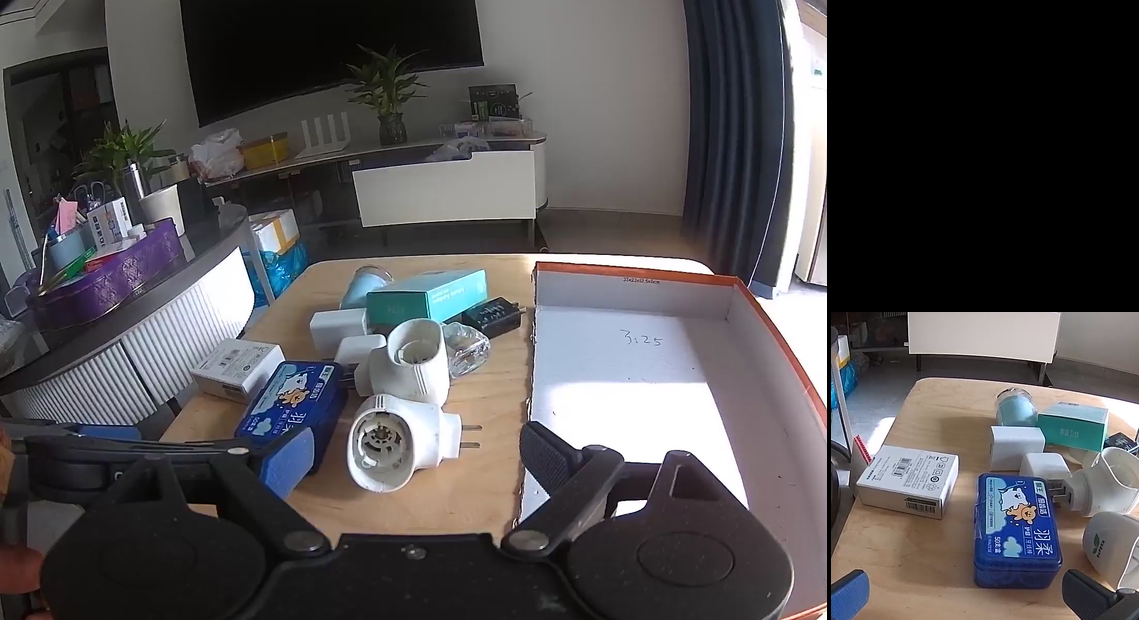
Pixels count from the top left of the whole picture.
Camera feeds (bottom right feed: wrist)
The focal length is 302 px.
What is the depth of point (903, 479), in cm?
24.6
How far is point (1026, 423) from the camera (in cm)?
29.2
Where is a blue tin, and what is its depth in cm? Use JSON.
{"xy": [1017, 531], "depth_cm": 20.4}
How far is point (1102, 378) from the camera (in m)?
1.52
